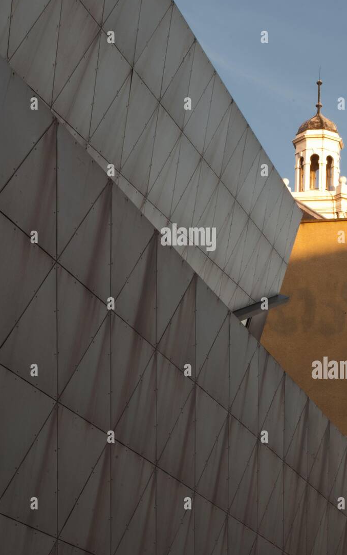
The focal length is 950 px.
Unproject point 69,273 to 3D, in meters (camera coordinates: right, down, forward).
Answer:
(-1.00, -0.04, 9.11)

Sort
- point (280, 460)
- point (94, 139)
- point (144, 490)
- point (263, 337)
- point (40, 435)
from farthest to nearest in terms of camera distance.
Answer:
point (263, 337), point (280, 460), point (94, 139), point (144, 490), point (40, 435)

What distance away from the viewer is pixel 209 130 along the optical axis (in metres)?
17.8

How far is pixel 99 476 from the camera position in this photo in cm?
978

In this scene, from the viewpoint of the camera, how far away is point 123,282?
1030cm

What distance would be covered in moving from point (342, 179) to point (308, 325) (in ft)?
127

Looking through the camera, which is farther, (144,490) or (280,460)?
(280,460)

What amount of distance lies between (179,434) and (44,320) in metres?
3.85

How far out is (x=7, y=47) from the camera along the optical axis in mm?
11370

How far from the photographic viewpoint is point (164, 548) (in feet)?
37.8

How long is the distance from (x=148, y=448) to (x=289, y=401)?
6.45m

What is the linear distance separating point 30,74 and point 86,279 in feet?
12.1

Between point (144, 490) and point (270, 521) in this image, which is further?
point (270, 521)

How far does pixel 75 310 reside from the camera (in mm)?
9234

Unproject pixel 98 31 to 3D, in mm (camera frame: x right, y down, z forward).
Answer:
(-1054, -3429, 13235)

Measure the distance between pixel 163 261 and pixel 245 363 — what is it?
3740mm

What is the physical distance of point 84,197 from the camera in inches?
371

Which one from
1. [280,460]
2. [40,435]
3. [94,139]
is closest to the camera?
[40,435]

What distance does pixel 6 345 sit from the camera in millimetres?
8049

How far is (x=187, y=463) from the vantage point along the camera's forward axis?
12.2 meters

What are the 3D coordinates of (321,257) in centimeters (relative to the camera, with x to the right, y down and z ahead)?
(488, -66, 3136)

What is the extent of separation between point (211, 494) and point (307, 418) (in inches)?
214

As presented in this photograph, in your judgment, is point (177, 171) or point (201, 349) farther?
point (177, 171)
